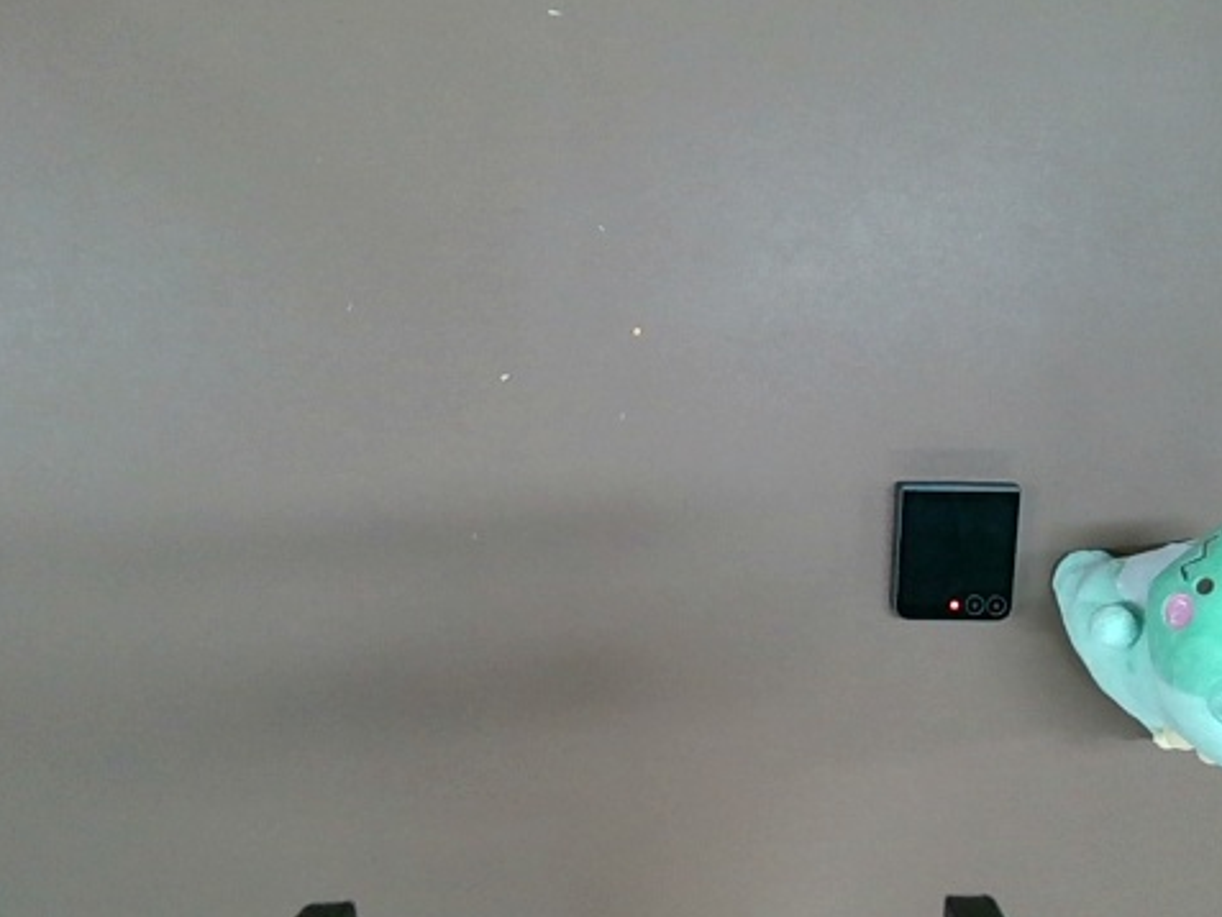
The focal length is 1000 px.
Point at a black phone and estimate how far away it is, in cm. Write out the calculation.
Pixel: (954, 526)
Edges: (953, 618), (957, 482)
Apparent size = √((957 − 953)² + (618 − 482)²) = 136 px
Actual size ≈ 8.3 cm
Distance from the camera = focal length × actual size ÷ apparent size = 1000 × 8.3 ÷ 136 = 61.0 cm
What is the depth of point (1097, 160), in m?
0.558
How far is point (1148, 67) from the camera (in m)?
0.547
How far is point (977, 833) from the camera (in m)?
0.641
